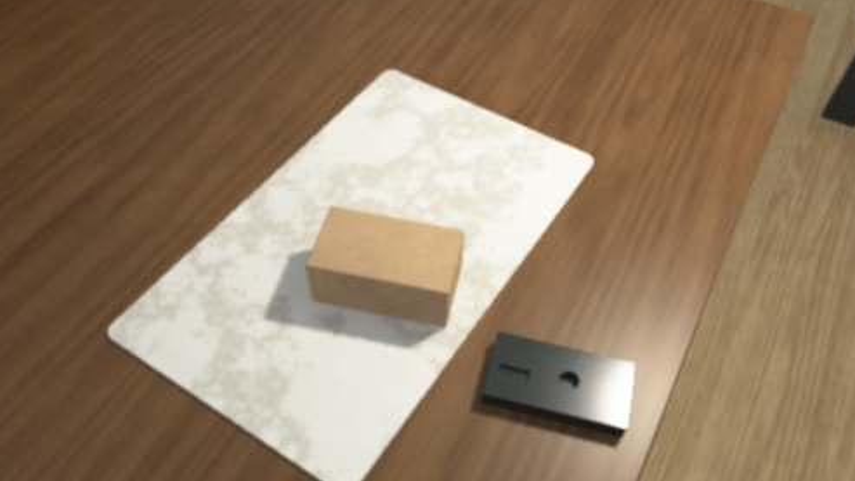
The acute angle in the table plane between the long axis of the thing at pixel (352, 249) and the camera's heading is 77 degrees.
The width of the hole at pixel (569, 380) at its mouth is 1.4 centimeters.
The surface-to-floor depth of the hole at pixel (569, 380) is 0.7 centimeters.
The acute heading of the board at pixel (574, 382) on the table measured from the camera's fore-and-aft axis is 75 degrees.
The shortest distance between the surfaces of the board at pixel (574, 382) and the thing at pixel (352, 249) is 3.7 centimeters.
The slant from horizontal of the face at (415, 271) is 0 degrees.
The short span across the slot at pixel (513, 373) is 1.0 centimeters.
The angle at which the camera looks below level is 51 degrees.
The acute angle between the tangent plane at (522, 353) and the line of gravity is 90 degrees.
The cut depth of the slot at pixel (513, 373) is 0.3 centimeters.
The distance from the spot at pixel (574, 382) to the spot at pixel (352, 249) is 18.1 centimeters.
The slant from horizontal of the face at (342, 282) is 89 degrees.
